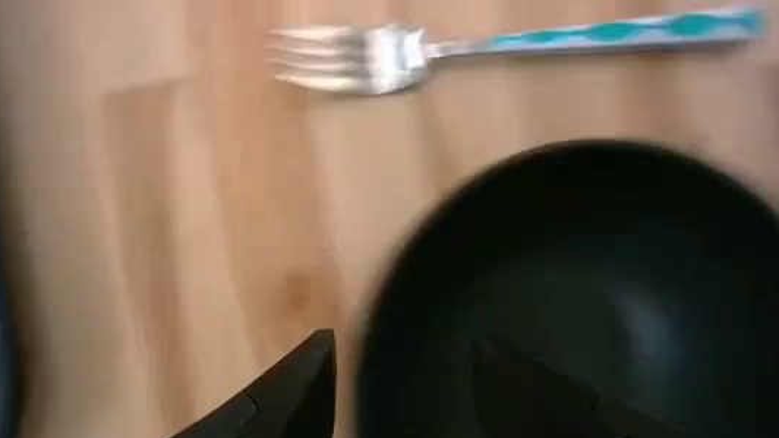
Prompt: What distance is the handle at x=719, y=27 from the camera at?
(1) 13.9 inches
(2) 24.4 inches
(3) 8.0 inches
Response: (3) 8.0 inches

Prompt: In the wrist cam view, is the handle at x=719, y=27 up or down from where the gripper points, and by how much?
(1) down: 3.3 inches
(2) up: 3.3 inches
Response: (2) up: 3.3 inches

Prompt: fingertips—the fork at x=346, y=59 distance?
(1) 2.1 inches
(2) 5.6 inches
(3) 1.3 inches
(4) 3.4 inches
Response: (2) 5.6 inches

Prompt: Quick one: lateral offset from the jaws to the handle at x=719, y=27?
(1) right: 5.7 inches
(2) left: 5.7 inches
Response: (1) right: 5.7 inches

